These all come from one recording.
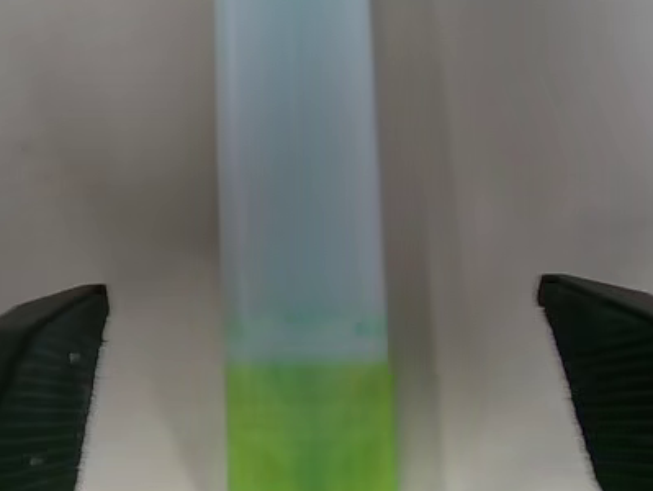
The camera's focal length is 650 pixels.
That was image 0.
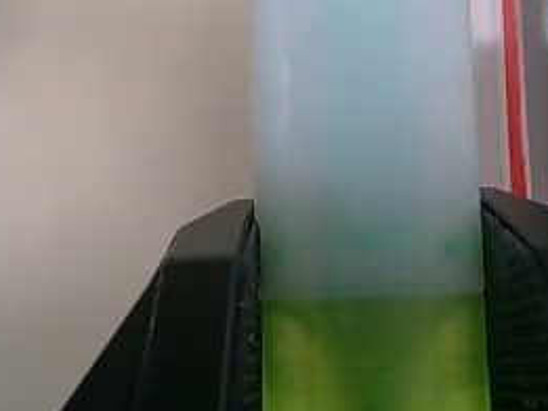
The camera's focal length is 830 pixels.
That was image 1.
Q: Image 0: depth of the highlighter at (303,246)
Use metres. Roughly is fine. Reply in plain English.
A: From the lens, the highlighter at (303,246) is about 0.09 m away.
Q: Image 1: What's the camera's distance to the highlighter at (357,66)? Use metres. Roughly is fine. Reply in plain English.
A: Measured from the camera, the highlighter at (357,66) is 0.09 m away.
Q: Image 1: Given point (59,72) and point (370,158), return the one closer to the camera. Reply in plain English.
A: Out of point (59,72) and point (370,158), closest to the camera is point (370,158).
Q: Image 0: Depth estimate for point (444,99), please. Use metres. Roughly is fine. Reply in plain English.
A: Relative to the camera, point (444,99) sits at a depth of 0.11 m.
